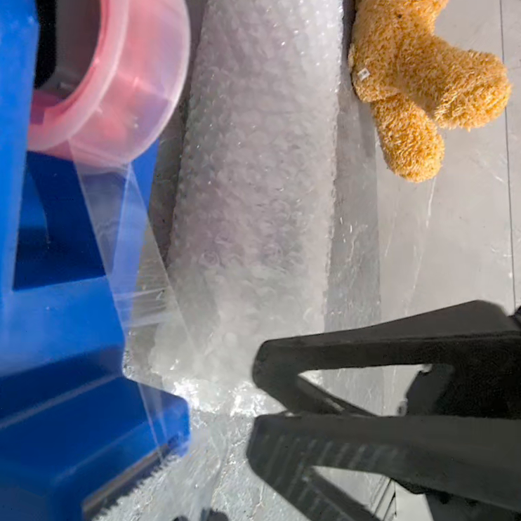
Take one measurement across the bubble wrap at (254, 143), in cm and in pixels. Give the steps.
True size ≈ 7.1 cm
Opposite edges: (185, 134), (334, 155)
Size in pixels = sqrt((334 - 185)^2 + (155 - 134)^2) = 150 px
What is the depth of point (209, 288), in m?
0.187
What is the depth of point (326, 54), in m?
0.237
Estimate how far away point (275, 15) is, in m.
0.229
